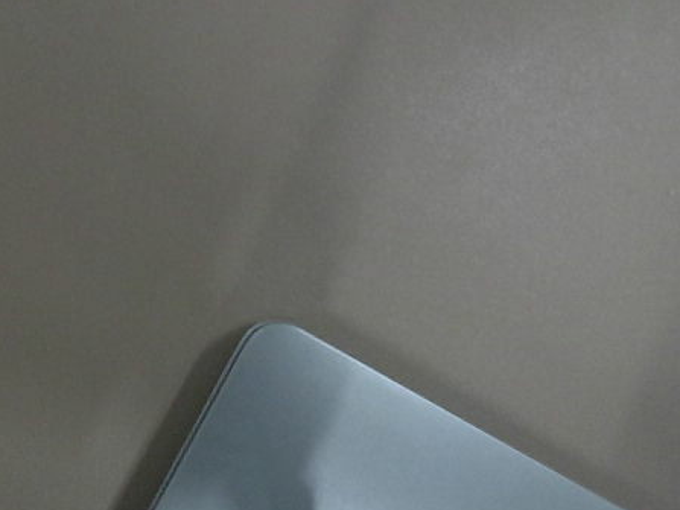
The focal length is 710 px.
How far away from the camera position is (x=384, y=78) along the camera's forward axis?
199 mm

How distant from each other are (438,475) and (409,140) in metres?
0.093

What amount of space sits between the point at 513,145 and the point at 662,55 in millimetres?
58

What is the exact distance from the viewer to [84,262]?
176mm

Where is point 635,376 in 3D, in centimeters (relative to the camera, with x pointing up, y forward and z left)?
(-3.7, 22.0, -8.9)

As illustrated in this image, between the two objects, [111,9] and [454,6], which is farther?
[454,6]

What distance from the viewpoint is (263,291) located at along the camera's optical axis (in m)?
0.188

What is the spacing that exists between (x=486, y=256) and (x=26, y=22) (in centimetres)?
13.8

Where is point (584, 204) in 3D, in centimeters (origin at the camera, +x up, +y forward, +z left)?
(1.5, 21.6, -7.2)

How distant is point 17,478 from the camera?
17.0 cm

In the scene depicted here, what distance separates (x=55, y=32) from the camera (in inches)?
6.86

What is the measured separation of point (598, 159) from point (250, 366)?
0.120 m

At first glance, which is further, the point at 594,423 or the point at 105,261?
the point at 594,423

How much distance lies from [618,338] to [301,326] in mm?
98

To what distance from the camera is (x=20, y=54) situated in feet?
0.563

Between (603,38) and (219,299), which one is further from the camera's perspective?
(603,38)

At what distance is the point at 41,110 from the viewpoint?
17.3 cm

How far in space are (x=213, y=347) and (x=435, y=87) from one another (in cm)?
9.5

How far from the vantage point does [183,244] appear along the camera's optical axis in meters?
0.183

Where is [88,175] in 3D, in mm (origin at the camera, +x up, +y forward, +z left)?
(20, 176, 64)

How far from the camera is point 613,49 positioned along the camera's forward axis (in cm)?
21.9
